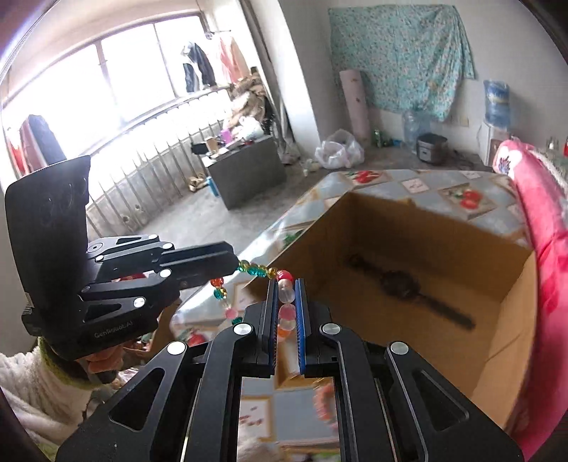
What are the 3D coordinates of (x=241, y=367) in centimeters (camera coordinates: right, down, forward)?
(-1.7, 4.6, 6.4)

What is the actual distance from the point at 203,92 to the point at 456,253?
9.134ft

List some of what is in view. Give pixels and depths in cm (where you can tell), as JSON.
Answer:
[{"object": "dark wristwatch", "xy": [401, 284], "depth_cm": 28.0}, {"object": "bracelet", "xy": [257, 271]}]

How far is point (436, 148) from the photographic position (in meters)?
1.294

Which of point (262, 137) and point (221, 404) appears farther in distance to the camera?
point (262, 137)

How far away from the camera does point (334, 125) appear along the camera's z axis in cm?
182.1

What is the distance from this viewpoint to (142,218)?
1.981 metres

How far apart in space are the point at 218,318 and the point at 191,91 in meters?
2.389

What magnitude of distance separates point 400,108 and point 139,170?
267.0 cm

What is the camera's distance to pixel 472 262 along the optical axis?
0.710 feet

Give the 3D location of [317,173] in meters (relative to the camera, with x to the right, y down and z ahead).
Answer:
(0.222, -0.483, 1.711)

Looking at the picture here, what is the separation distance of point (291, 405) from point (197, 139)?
2665 millimetres

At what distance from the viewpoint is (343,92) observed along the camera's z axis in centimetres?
173.1

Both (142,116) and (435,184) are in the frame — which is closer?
(435,184)

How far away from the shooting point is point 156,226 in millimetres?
1867

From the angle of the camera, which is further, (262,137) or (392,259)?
(262,137)

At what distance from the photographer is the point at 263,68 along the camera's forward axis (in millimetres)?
1448

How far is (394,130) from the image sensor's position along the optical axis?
69.40 inches
